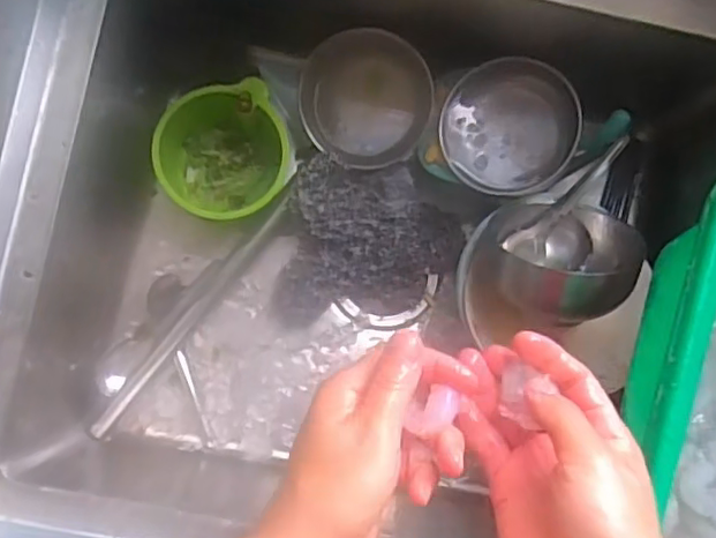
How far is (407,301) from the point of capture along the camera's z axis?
663 millimetres

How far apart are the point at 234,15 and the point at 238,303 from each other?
27.3 centimetres

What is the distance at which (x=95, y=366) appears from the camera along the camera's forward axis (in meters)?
0.608

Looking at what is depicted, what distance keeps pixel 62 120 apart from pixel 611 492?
40.9 centimetres

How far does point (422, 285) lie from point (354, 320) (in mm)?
75

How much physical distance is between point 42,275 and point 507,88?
41.4cm

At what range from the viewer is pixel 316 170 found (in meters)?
0.610

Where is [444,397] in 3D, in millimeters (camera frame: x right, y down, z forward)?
(45, 66, 349)

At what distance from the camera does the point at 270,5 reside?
2.107ft

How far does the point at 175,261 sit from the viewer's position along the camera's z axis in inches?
25.85

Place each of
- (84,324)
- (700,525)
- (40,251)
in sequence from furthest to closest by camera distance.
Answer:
(84,324), (40,251), (700,525)

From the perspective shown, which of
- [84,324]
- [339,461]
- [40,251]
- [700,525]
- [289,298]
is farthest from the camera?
[289,298]

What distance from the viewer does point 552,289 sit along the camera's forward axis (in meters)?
0.562

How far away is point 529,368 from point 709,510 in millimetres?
169

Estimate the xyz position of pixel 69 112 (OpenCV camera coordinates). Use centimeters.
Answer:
(-19.9, -10.8, 46.6)

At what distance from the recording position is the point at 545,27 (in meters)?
0.616

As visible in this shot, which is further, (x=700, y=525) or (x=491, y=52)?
(x=491, y=52)

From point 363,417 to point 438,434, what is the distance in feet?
0.173

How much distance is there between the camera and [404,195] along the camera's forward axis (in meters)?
0.638

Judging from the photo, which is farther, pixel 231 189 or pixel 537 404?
pixel 231 189

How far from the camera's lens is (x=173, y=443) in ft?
2.094

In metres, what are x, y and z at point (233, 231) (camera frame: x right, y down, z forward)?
(-0.122, -0.037, 0.662)
